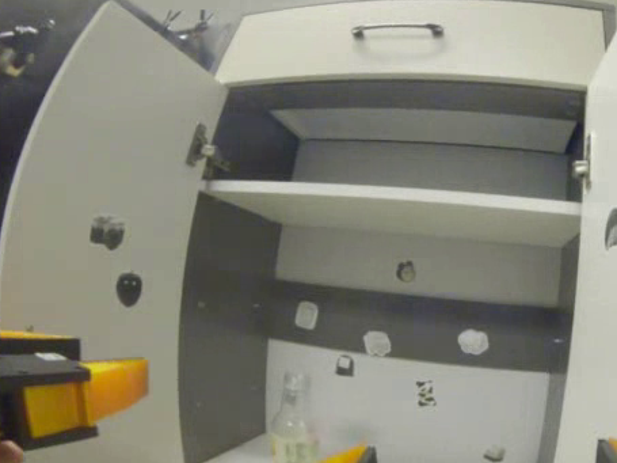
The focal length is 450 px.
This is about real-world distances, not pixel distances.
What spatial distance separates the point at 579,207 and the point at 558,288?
29.2cm

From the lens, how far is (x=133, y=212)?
1.553 ft

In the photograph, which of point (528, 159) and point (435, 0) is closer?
point (435, 0)

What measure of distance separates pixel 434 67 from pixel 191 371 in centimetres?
55.7

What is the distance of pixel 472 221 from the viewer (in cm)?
55.7

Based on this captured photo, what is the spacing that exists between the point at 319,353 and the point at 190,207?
387mm

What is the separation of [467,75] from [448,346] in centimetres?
49.3

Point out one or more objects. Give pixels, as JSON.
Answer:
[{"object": "bottle", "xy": [289, 425]}]

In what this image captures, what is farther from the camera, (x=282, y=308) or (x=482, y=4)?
(x=282, y=308)

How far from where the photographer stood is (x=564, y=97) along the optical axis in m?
0.45

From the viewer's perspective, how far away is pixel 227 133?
628 mm

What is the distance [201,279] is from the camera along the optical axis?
0.61 metres

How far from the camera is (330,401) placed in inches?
29.16

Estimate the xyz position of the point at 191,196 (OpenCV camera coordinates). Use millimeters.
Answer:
(-161, -54, 573)

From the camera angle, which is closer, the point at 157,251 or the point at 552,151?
the point at 157,251

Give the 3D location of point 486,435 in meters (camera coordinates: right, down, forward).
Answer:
(0.276, 0.394, 0.615)

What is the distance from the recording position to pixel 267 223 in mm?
791

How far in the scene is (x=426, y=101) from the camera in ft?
1.85
